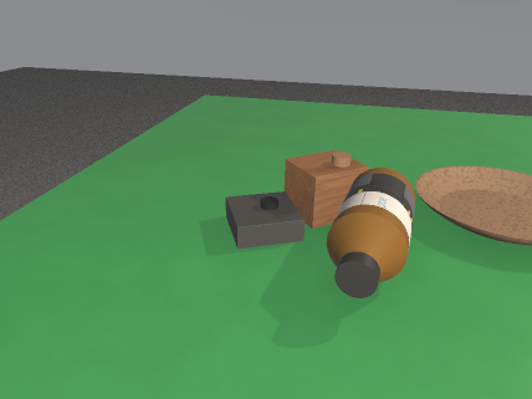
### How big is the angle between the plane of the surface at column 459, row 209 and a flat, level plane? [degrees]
~0°

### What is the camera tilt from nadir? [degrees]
~64°

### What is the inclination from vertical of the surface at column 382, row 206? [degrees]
~77°

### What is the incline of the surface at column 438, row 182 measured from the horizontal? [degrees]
~35°

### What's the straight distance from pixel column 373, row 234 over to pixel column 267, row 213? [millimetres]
~120 mm

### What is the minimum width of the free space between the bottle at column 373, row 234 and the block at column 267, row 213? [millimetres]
~30 mm

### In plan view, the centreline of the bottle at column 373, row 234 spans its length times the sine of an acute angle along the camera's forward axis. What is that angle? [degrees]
~69°

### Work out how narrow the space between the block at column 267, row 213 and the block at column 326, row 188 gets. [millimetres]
~4 mm

